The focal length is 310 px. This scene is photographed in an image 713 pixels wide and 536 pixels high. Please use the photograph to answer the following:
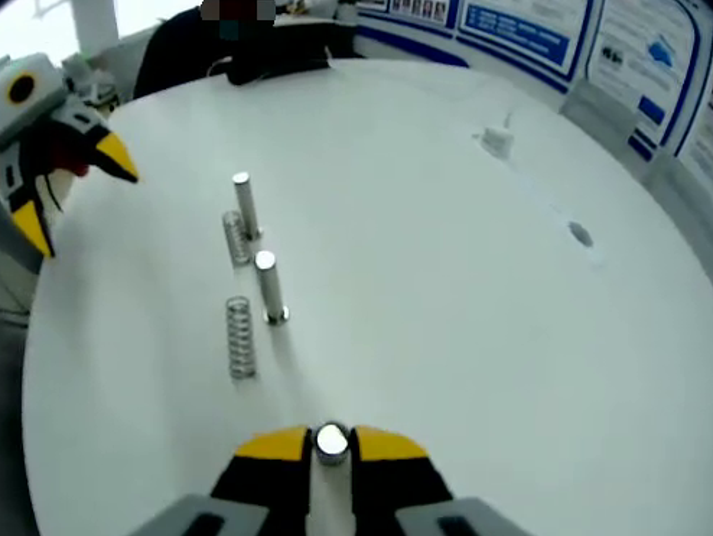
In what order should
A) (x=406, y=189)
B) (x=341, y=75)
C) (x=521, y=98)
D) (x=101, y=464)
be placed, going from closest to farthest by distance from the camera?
(x=101, y=464)
(x=406, y=189)
(x=341, y=75)
(x=521, y=98)

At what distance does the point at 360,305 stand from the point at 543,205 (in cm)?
27.8

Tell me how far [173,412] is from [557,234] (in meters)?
0.39

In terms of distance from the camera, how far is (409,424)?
0.16 metres

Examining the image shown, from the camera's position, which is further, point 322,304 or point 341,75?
point 341,75

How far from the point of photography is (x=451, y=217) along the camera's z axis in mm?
278

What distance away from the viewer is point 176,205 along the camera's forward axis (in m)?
0.26

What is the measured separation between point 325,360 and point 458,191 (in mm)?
228

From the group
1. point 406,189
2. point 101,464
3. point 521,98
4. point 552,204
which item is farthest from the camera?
point 521,98

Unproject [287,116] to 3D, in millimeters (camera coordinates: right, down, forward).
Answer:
(-94, -220, 391)

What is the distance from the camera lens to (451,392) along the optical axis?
0.17 meters

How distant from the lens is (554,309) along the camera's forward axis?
22.3 centimetres

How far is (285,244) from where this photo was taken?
0.768 ft

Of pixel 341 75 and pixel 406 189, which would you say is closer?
pixel 406 189

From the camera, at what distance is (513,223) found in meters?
0.29

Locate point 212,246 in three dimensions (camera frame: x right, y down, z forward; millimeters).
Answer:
(-116, -19, 226)

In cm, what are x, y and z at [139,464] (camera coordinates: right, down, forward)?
(-12.7, 11.6, 11.7)

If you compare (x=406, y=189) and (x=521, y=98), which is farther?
(x=521, y=98)

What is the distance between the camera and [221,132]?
13.95 inches

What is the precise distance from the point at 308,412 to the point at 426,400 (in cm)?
7.1

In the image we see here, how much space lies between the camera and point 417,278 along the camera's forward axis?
0.743 ft

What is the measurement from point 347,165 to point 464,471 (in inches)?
11.63

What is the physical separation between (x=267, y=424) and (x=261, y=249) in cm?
13.2
